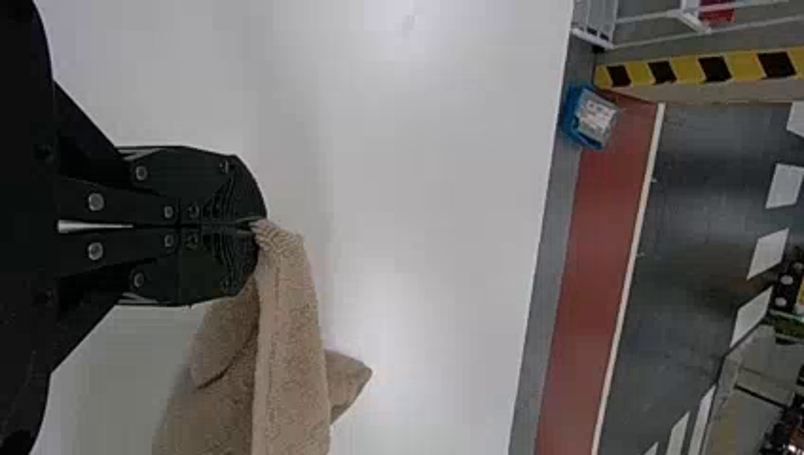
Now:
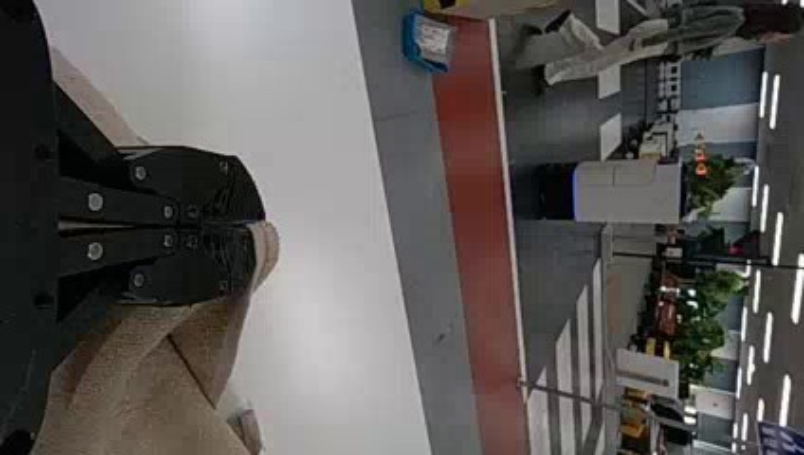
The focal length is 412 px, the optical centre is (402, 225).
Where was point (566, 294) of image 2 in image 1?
[661, 417]
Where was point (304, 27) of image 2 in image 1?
[508, 142]
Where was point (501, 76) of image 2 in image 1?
[655, 164]
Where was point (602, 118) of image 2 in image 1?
[762, 230]
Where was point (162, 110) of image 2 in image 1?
[369, 212]
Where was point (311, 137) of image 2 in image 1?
[482, 246]
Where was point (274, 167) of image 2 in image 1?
[441, 272]
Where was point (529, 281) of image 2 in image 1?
[624, 386]
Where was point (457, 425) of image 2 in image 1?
out of view
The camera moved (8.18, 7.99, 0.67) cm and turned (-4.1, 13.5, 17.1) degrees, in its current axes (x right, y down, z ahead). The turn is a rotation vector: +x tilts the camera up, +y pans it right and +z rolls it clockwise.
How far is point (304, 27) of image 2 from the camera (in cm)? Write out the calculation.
In image 1: (508, 142)
Lens distortion: small
Without the rotation = (508, 142) rotated by (4.1, -13.5, -17.1) degrees = (378, 100)
Shift in x = 378 - 304 = 74 px
Pixels from centre = 378 - 402 = -24 px
Depth = (focal length · move right - pixels from centre · move ahead) / shift = (412 · 8.18 - (-24) · 0.67) / 74 = (3370.16 - (-16.08)) / 74 = 3386.24 / 74 = 45.8 cm
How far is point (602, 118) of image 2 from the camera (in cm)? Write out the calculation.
In image 1: (762, 230)
Lens distortion: small
Without the rotation = (762, 230) rotated by (4.1, -13.5, -17.1) degrees = (606, 124)
Shift in y = 124 - 118 = 6 px, too small to triangulate
Depth ≈ 604.8 cm
